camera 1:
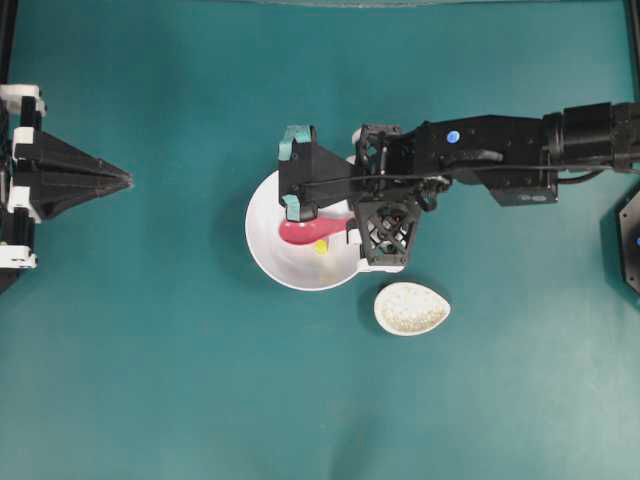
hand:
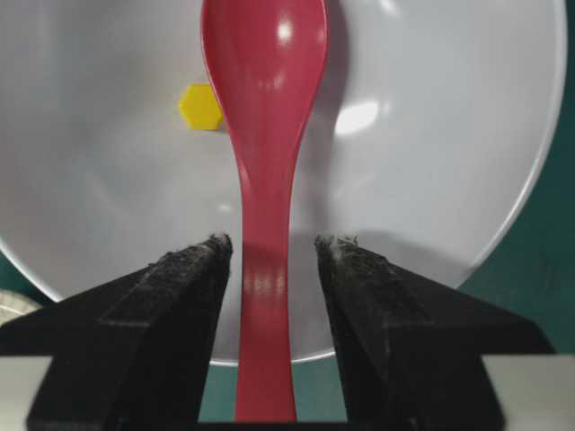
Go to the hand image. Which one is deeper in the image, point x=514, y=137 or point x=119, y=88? Point x=119, y=88, by depth.
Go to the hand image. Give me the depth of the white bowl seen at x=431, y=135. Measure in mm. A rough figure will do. About 172 millimeters from the camera.
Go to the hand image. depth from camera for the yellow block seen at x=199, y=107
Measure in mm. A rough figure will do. Approximately 179 millimeters.
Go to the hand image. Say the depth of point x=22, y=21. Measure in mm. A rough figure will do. Its depth is about 153 millimeters.
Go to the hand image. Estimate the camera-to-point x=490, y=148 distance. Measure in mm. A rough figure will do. I'd estimate 155 millimeters.
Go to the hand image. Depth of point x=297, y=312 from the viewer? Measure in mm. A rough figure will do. Its depth is about 170 millimeters.
